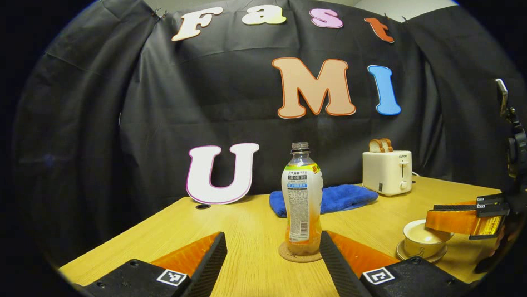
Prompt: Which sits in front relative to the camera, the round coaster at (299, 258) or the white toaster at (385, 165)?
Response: round coaster

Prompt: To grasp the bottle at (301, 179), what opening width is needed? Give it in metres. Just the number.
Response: 0.049

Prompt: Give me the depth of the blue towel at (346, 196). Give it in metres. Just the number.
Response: 0.451

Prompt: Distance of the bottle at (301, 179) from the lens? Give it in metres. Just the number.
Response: 0.214

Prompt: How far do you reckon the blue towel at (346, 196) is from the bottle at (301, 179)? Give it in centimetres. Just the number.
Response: 30.4

